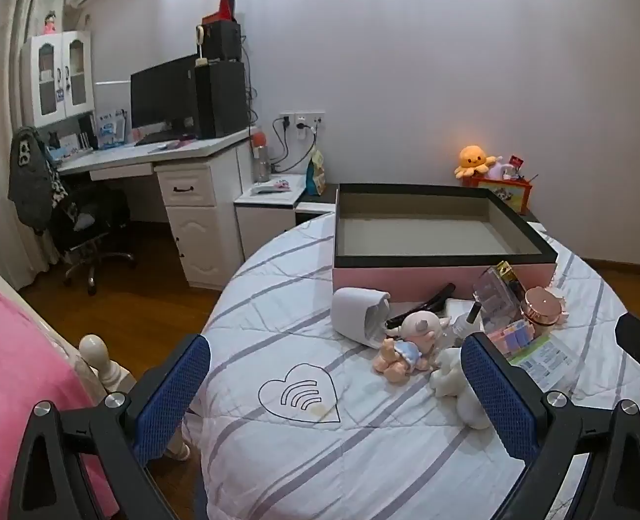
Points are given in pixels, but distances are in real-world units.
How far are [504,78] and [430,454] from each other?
1629mm

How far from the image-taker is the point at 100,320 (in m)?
1.29

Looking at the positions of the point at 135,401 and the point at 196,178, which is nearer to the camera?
the point at 135,401

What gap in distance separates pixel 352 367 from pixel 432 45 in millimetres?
1506

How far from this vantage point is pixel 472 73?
114.2 cm

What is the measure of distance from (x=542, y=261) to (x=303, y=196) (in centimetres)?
126.2

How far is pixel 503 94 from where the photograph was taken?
3.772ft

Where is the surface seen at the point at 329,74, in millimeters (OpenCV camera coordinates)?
(41, -927, 1311)

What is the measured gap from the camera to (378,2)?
1.05m

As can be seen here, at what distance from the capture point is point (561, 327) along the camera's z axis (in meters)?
0.26

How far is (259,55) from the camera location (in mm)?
1316

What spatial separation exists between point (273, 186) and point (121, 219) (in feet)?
3.42

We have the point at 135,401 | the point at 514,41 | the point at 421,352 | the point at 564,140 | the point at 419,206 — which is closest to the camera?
the point at 135,401

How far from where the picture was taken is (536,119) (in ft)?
3.79

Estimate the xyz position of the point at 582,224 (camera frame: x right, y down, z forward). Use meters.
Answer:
(1.634, -0.204, 1.352)

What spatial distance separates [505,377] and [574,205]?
195.5cm

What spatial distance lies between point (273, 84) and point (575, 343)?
1631 millimetres

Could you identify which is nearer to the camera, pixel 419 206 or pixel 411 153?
pixel 419 206

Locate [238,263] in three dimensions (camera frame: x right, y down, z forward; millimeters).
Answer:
(-413, 22, 1497)

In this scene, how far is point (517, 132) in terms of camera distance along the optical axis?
122.8 cm

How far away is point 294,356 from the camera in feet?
0.88

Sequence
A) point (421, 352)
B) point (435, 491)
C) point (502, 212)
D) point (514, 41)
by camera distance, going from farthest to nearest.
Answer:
point (514, 41), point (502, 212), point (421, 352), point (435, 491)

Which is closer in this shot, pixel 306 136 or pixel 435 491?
pixel 435 491
